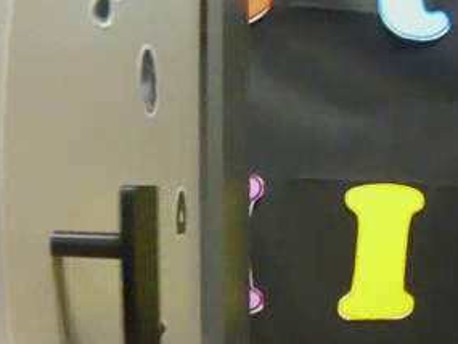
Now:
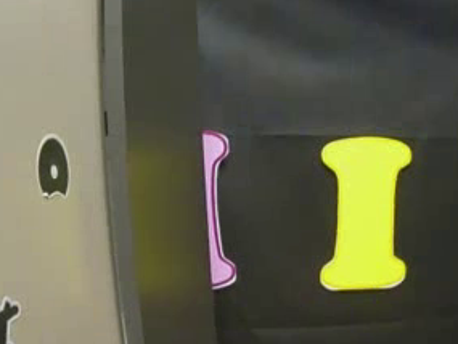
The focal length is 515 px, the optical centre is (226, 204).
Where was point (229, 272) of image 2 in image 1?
[257, 301]
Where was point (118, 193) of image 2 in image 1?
[211, 233]
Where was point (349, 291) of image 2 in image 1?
[363, 321]
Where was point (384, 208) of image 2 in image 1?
[398, 247]
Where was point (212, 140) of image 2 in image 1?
[254, 183]
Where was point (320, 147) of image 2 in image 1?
[344, 191]
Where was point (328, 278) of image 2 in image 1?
[345, 309]
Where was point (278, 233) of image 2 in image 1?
[303, 268]
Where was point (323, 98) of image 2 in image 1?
[349, 146]
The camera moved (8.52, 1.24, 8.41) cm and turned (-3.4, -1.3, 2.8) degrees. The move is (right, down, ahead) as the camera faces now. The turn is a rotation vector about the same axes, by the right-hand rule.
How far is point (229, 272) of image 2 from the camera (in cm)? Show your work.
In image 1: (257, 301)
Lens distortion: too large to triangulate
Depth: about 94.8 cm
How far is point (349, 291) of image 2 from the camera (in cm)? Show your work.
In image 1: (363, 321)
Lens distortion: too large to triangulate
Depth: about 94.9 cm
